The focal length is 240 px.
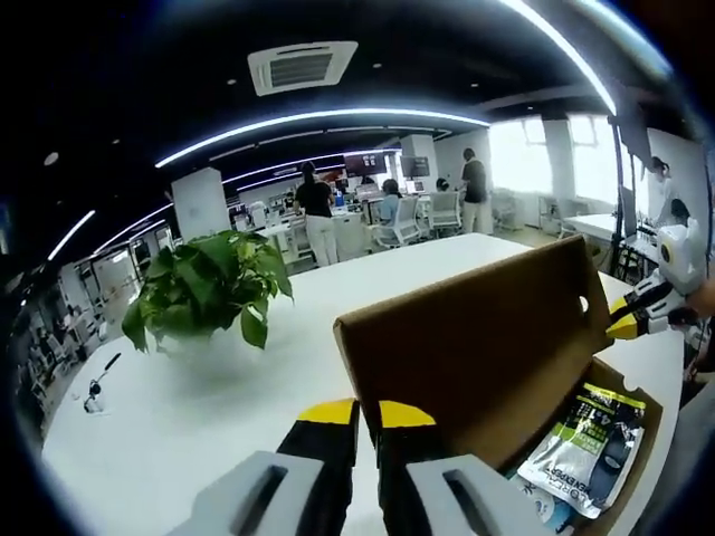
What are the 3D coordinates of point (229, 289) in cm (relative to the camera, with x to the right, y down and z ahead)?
(-23.4, -0.2, 35.0)

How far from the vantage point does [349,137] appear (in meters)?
4.964

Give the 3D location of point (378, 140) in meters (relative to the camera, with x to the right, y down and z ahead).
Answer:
(0.260, -3.940, 5.255)

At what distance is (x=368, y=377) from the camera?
0.364 feet

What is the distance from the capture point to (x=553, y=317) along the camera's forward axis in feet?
0.615

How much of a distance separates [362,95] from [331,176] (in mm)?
2771

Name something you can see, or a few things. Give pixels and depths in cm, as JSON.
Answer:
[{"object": "potted green plant", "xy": [207, 293], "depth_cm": 28.0}]

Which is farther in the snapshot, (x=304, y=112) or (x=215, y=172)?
(x=215, y=172)

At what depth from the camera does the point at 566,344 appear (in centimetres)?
19.4

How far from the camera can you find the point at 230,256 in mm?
323

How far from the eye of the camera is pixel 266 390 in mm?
380

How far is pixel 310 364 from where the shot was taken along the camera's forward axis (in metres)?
0.438

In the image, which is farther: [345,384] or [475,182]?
[475,182]

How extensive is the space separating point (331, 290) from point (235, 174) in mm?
5961

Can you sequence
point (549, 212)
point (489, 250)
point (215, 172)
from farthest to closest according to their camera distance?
point (215, 172) > point (549, 212) > point (489, 250)

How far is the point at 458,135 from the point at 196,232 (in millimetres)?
6645

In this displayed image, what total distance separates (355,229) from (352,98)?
2.346 metres

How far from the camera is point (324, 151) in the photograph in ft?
17.058
